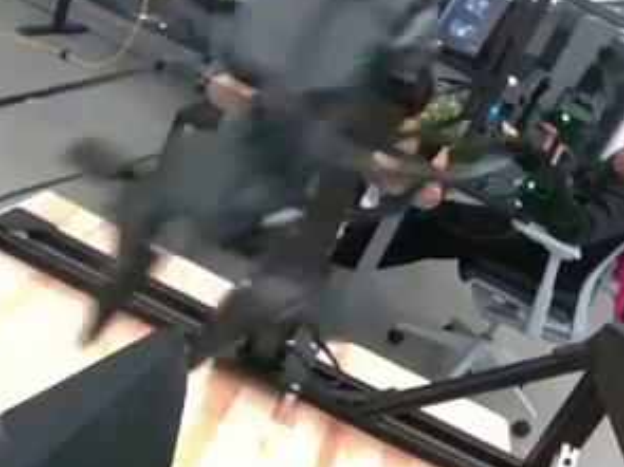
In camera coordinates, the spot at (144, 75) has a depth of 4.85 m.
Depth-wise, the spot at (180, 83) exceeds the spot at (460, 349) by 2.05 m.
Seen from the camera, the spot at (176, 22) lies at a depth of 4.73 m.
The vector from the spot at (246, 404) to the spot at (144, 75) has a length of 4.40 m.
